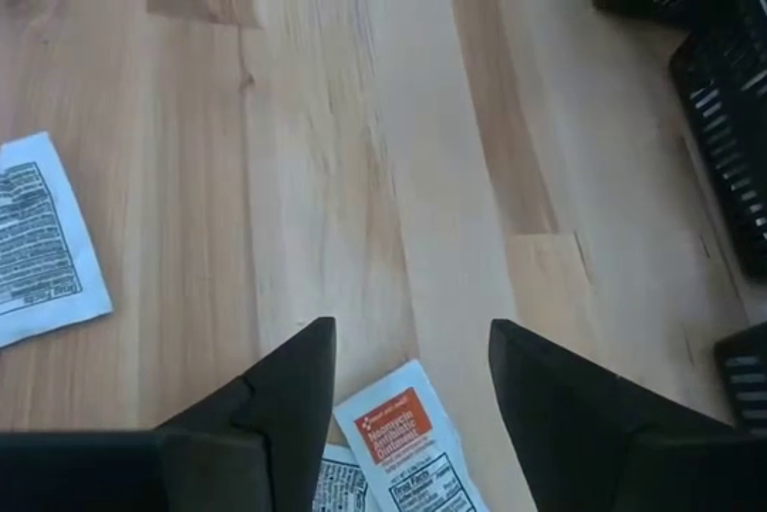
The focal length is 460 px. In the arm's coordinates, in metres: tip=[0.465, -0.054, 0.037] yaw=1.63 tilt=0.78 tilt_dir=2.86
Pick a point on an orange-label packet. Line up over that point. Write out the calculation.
Orange-label packet: at (392, 418)
Where the gripper would land: (357, 361)
Error right in the picture ~ 0.011 m
Error up in the picture ~ -0.017 m
Picture right, in the arm's axes = (cos(yaw), sin(yaw)) = (cos(1.63), sin(1.63)) = (-0.059, 0.998)
Picture up, in the arm's axes = (-sin(yaw), cos(yaw)) = (-0.998, -0.059)
Move = error right * picture right + error up * picture up = 0.011 * (-0.059, 0.998) + (-0.017) * (-0.998, -0.059) = (0.016, 0.012) m
New position = tip + move = (0.465, -0.054) + (0.016, 0.012) = (0.481, -0.042) m
Distance to move = sqrt(0.016**2 + 0.012**2) = 0.02000 m
Already lined up (within 0.02 m)? 0.02000 >= 0.02, so no
